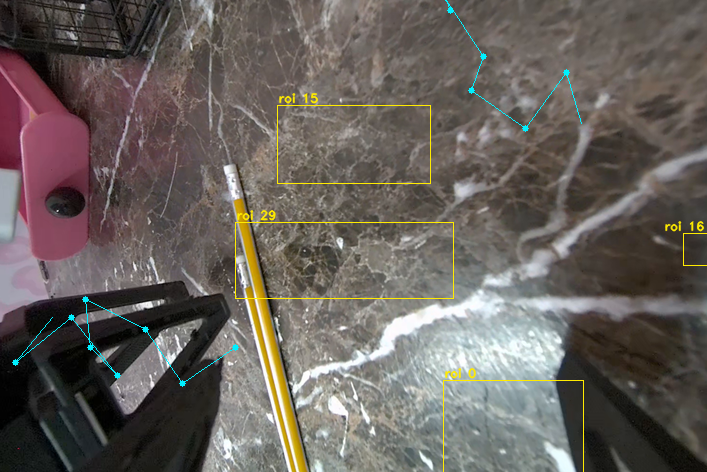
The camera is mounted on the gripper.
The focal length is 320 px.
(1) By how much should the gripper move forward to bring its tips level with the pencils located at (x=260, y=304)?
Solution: 0.082 m
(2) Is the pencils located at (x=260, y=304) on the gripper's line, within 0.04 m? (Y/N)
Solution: N
